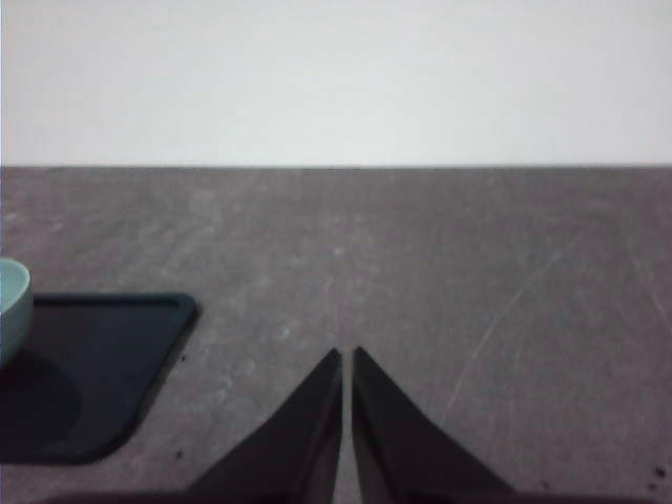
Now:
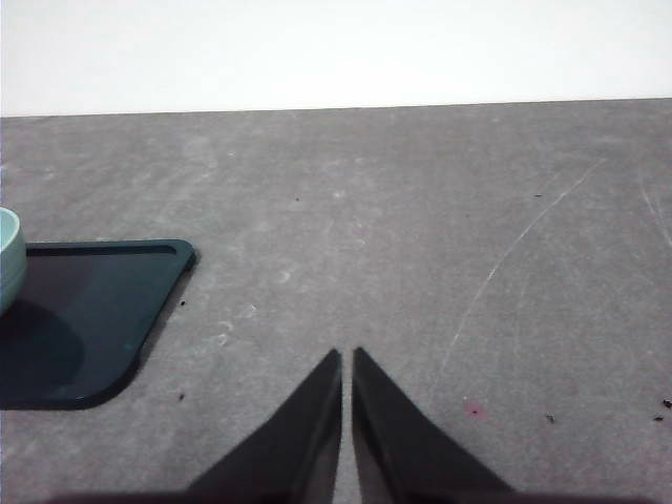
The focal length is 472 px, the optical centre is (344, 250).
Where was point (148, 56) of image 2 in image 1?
[160, 114]
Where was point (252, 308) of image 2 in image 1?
[252, 364]
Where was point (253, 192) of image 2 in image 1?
[256, 247]
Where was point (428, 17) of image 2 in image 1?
[426, 86]
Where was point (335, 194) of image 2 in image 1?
[335, 251]
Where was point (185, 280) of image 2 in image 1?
[186, 335]
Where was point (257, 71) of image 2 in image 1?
[264, 131]
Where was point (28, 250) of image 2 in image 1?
[35, 302]
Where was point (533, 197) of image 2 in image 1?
[527, 260]
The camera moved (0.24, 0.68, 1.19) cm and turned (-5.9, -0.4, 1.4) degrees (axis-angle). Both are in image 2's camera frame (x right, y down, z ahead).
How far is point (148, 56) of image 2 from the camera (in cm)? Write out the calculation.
Same point in image 1: (160, 114)
Lens distortion: small
With the camera's turn undone = (160, 114) rotated by (5.9, 0.4, -1.4) degrees = (153, 65)
Disparity in y = 65 − 56 = 9 px, too small to triangulate
Depth by eye ≈ 66.2 cm
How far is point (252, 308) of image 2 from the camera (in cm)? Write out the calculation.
Same point in image 1: (252, 364)
Lens distortion: small
With the camera's turn undone = (252, 364) rotated by (5.9, 0.4, -1.4) degrees = (259, 316)
Disparity in y = 316 − 308 = 8 px, too small to triangulate
Depth by eye ≈ 32.2 cm
